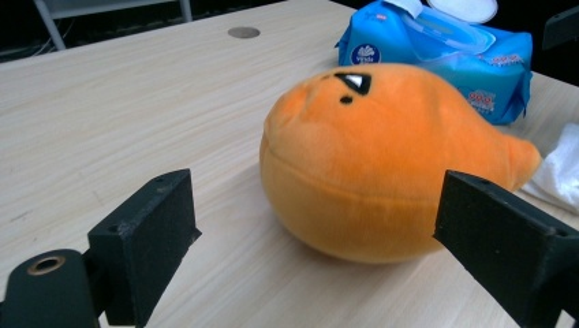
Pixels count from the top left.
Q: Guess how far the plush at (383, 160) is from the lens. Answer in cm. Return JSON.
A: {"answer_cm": 12.7}
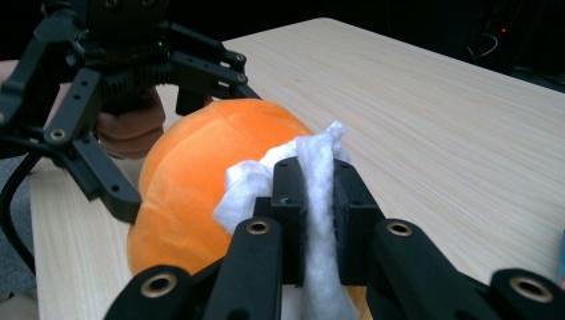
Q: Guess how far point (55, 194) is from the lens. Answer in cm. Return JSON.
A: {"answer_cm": 27.1}
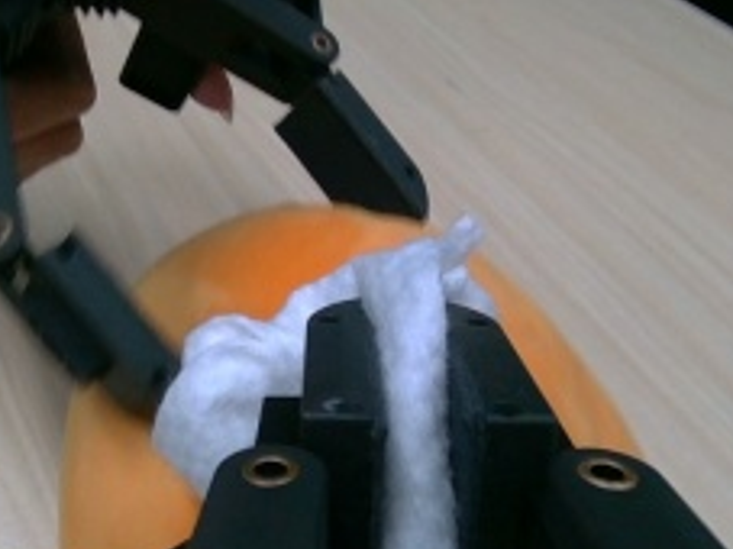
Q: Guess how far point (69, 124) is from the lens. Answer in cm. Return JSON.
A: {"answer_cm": 18.8}
